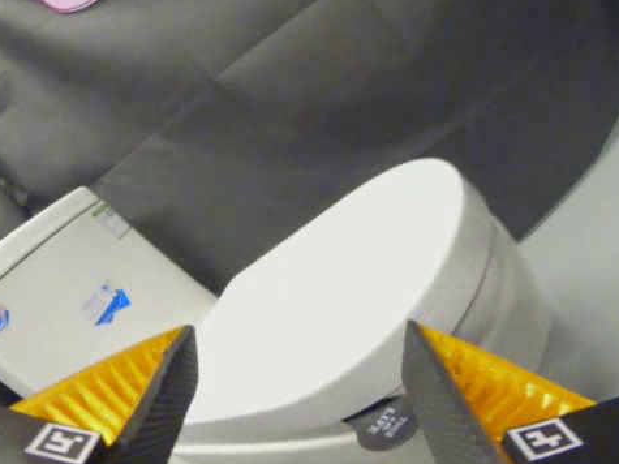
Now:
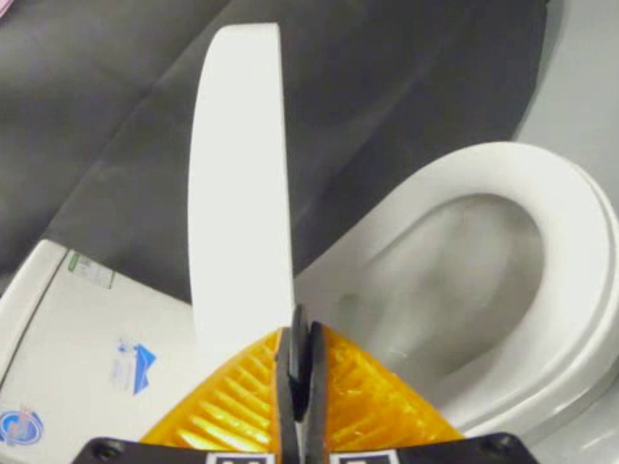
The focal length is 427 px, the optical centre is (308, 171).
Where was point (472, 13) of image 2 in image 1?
[539, 62]
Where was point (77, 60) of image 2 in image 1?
[155, 47]
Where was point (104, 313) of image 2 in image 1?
[104, 257]
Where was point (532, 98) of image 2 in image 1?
[589, 169]
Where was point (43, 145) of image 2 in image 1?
[111, 113]
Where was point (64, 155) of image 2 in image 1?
[126, 125]
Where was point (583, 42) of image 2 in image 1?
out of view
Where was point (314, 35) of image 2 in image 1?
[364, 62]
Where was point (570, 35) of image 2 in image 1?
out of view
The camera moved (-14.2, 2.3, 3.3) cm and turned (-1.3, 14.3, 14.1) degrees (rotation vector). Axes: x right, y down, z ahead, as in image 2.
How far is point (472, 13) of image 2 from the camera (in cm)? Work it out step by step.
Match in image 1: (539, 62)
Lens distortion: too large to triangulate
Depth by eye ≈ 75.7 cm
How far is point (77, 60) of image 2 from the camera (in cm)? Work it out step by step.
Match in image 1: (155, 47)
Lens distortion: too large to triangulate
Depth by eye ≈ 59.0 cm
